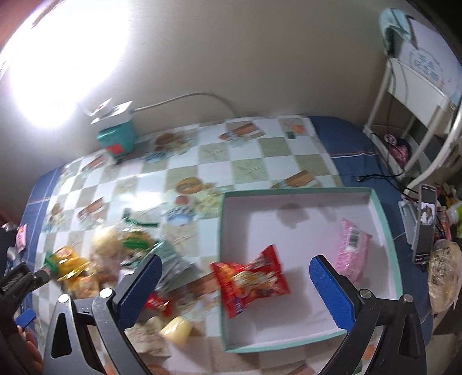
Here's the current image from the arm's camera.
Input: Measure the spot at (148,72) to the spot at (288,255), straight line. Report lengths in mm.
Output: 468 millimeters
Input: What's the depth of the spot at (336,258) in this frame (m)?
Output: 0.241 meters
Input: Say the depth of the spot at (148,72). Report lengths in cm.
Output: 28.9 centimeters
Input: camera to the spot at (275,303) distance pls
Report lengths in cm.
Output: 21.6 centimeters
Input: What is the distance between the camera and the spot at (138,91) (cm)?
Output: 32.1 centimeters
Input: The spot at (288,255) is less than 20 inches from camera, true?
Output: Yes
